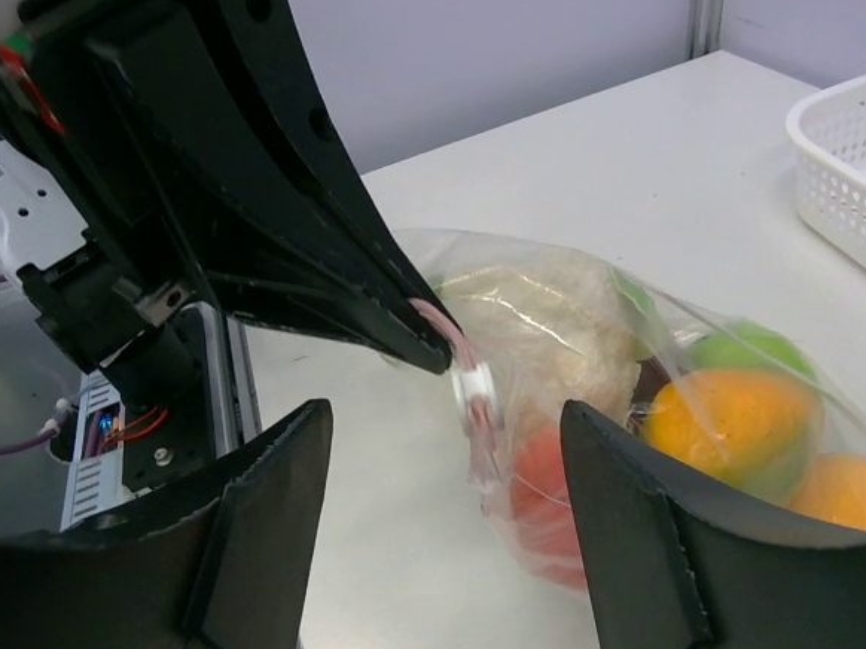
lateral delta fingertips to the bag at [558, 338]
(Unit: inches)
right by 1.8
